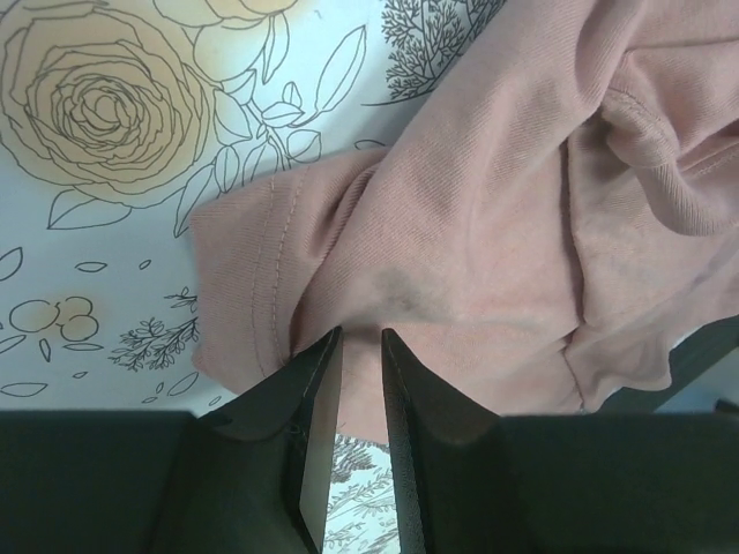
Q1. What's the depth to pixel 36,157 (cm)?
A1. ~8.4 centimeters

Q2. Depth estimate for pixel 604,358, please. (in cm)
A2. ~26.0 centimeters

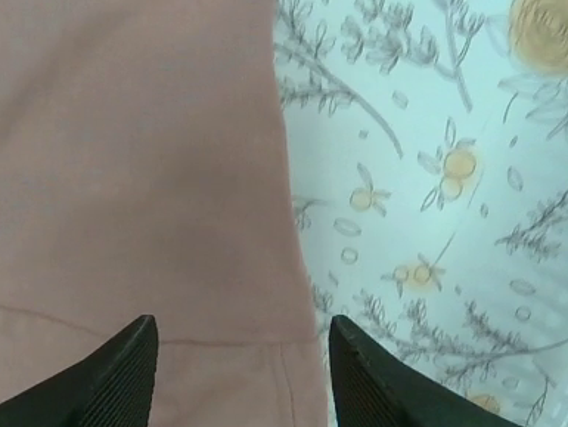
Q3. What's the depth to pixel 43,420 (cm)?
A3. ~7.8 centimeters

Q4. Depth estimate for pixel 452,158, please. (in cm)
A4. ~23.9 centimeters

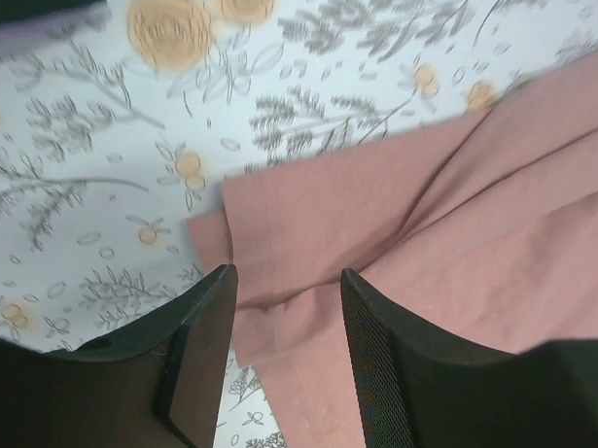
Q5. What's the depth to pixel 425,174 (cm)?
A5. ~22.4 centimeters

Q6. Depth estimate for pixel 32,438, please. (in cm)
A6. ~3.8 centimeters

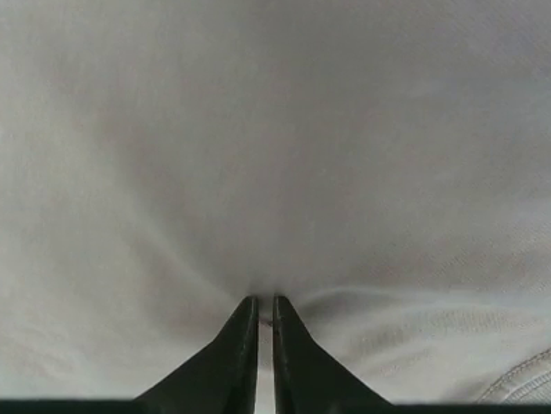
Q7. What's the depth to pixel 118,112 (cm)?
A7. ~11.7 centimeters

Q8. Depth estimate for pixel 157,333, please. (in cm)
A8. ~15.9 centimeters

